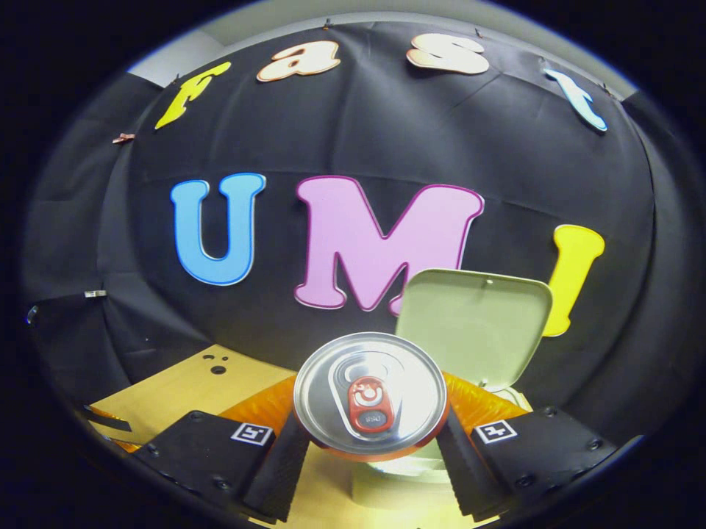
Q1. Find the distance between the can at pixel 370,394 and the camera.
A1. Approximately 76 mm.

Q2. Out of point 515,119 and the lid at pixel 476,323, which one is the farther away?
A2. Point 515,119.

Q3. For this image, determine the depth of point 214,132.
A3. Approximately 428 mm.

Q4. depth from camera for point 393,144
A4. Approximately 379 mm.

